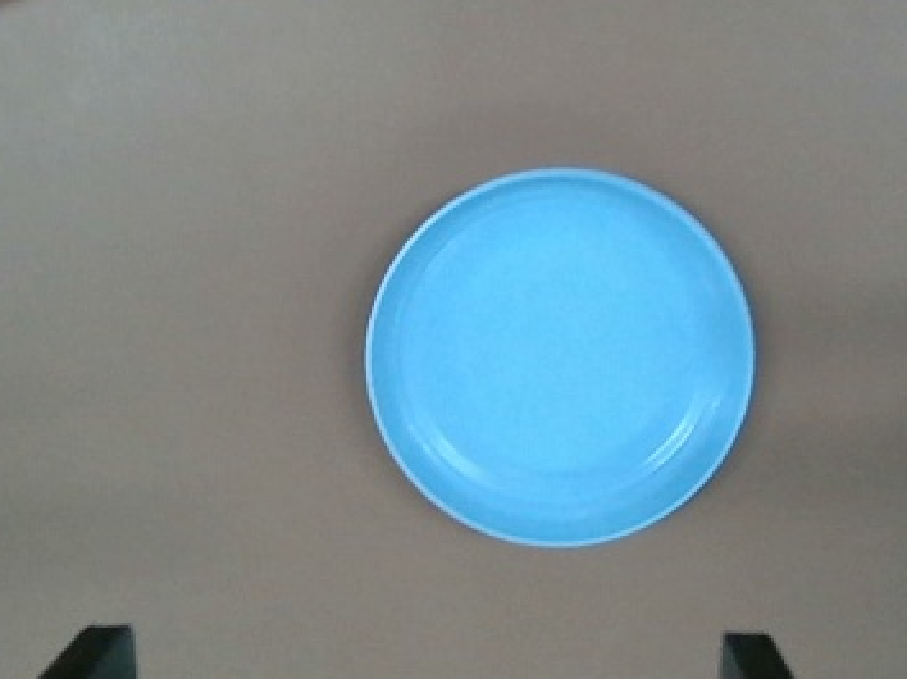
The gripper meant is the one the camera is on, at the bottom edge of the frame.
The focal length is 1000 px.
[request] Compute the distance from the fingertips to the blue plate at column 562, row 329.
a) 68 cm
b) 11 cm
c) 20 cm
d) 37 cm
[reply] d
